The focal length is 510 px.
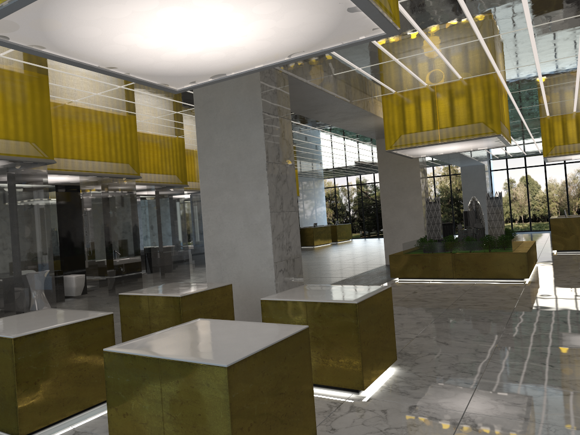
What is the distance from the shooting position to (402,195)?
76.2ft

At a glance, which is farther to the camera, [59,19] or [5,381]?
[5,381]

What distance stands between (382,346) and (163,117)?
12.0 meters

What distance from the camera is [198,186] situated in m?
24.6

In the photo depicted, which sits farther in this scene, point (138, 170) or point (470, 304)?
point (138, 170)

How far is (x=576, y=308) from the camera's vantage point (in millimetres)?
12176

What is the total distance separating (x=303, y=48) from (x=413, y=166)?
17.5 m

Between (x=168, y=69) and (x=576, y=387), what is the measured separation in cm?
612

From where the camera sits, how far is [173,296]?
7.61 m

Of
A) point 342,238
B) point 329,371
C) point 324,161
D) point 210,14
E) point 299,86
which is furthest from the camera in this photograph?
point 342,238

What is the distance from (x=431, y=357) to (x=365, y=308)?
7.13 ft

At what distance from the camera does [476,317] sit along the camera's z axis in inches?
448

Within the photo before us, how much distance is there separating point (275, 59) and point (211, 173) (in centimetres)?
479

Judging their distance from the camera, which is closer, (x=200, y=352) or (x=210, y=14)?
(x=200, y=352)

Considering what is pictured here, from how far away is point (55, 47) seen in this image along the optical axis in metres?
4.94

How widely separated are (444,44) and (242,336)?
10.2m

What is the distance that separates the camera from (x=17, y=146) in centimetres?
999

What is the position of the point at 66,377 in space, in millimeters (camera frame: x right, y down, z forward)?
(-2522, 1840, 5446)

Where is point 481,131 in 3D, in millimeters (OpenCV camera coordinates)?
(5269, -2453, 16374)

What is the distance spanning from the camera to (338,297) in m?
6.91

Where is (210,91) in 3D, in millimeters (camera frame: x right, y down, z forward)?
(-1664, -2681, 10831)

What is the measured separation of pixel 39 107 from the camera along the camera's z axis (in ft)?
34.8

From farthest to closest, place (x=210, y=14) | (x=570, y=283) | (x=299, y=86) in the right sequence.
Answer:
(x=570, y=283) > (x=299, y=86) > (x=210, y=14)
